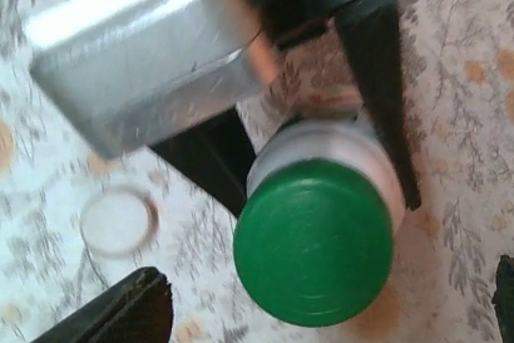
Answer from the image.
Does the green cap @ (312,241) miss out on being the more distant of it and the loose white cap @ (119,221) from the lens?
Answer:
Yes.
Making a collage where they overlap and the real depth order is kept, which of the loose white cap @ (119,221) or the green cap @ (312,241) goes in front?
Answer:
The green cap.
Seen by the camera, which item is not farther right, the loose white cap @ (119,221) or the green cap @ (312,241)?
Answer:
The loose white cap.
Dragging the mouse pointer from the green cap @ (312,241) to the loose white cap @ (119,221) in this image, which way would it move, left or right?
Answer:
Left.
